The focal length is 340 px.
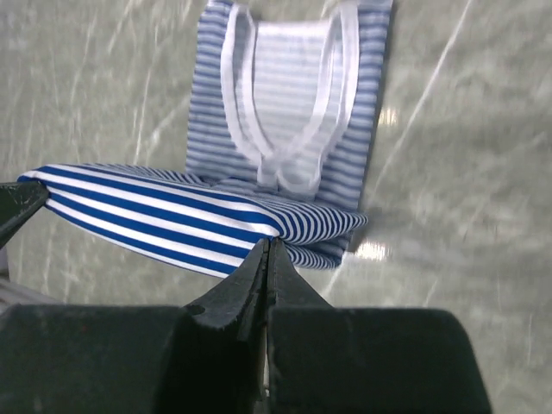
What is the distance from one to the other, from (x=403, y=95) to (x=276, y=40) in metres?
0.13

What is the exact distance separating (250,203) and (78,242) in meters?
0.43

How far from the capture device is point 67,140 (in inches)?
18.77

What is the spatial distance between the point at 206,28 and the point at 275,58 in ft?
0.28

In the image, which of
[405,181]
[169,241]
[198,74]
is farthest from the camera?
[198,74]

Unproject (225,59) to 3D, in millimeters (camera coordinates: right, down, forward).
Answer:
(-55, -141, 325)

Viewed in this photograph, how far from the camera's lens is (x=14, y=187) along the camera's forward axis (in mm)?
215

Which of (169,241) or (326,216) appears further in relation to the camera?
(326,216)

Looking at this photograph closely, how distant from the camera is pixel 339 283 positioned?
1.010 feet

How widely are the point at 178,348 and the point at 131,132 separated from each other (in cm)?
43.0

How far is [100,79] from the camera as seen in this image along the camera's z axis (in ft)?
1.41

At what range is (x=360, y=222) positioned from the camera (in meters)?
0.28

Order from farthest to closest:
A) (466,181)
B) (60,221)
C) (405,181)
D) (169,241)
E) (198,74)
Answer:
1. (60,221)
2. (198,74)
3. (405,181)
4. (466,181)
5. (169,241)

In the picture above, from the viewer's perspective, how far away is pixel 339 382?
29 millimetres

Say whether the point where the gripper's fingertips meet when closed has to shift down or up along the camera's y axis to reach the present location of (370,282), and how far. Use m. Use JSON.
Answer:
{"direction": "down", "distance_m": 0.049}

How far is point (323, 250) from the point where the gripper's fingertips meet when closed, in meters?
0.13

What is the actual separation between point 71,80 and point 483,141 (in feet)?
1.64

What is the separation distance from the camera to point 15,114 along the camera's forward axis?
21.04 inches

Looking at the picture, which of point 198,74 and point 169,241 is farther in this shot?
point 198,74

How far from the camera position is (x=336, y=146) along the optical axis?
0.955 feet

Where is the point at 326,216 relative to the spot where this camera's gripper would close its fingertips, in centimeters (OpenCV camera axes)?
(3.4, -1.1, 7.8)

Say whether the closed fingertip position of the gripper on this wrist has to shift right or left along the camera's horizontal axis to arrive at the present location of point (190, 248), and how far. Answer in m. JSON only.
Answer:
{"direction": "left", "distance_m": 0.045}

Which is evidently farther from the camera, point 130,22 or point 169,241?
point 130,22

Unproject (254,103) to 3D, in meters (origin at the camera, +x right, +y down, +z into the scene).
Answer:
(-0.027, -0.097, 0.326)

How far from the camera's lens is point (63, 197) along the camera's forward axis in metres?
0.22

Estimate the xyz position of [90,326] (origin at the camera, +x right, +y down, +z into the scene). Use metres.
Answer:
(-0.019, 0.012, 0.033)

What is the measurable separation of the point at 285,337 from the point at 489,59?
274 millimetres
